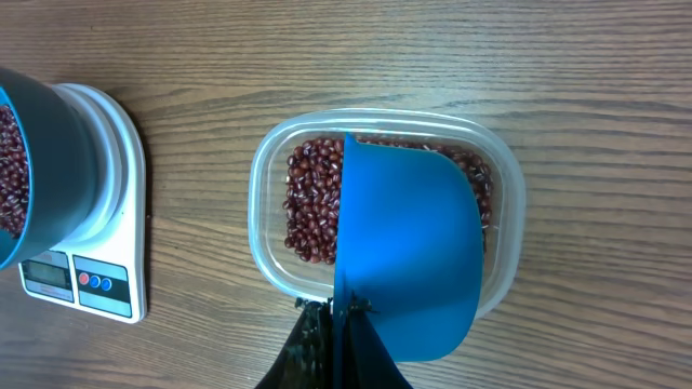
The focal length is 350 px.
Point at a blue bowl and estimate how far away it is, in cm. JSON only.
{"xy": [58, 146], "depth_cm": 24.9}
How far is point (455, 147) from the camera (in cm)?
21.5
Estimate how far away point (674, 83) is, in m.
0.217
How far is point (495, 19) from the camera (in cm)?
24.1
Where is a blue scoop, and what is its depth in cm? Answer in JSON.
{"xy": [409, 252], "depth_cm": 10.6}
